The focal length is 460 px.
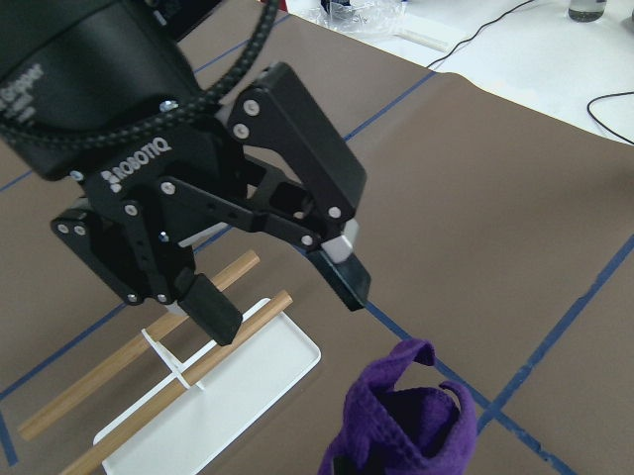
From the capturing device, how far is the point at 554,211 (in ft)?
1.86

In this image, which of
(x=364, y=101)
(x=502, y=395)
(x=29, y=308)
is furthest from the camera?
(x=364, y=101)

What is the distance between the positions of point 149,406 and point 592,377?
16.39 inches

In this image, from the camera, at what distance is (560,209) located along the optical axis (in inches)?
22.30

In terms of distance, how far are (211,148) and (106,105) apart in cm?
4.0

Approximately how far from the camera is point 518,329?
1.588 feet

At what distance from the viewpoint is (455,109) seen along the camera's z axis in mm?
719

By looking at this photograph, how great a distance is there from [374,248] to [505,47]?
655 millimetres

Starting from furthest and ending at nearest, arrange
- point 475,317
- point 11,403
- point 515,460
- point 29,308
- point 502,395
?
point 29,308 > point 11,403 > point 475,317 > point 502,395 > point 515,460

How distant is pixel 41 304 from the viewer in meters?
0.63

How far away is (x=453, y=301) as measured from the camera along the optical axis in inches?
20.38

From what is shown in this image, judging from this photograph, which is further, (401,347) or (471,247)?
(471,247)

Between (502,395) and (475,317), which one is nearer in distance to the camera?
(502,395)

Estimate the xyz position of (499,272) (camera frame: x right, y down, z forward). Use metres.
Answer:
(0.209, 0.042, 0.528)

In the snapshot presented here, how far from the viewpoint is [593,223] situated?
54.5cm

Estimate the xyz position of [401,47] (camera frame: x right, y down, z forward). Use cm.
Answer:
(19.0, -42.9, 104.5)

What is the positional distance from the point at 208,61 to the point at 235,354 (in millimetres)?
676

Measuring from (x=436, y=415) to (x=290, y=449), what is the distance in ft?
1.07

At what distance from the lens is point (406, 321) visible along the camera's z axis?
0.51 m

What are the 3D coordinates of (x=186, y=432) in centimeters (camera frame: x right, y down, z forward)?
(-13.8, 20.8, 48.2)

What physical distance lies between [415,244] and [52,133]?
46.4 cm

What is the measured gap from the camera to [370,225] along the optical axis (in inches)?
23.93

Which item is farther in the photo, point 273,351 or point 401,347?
point 273,351
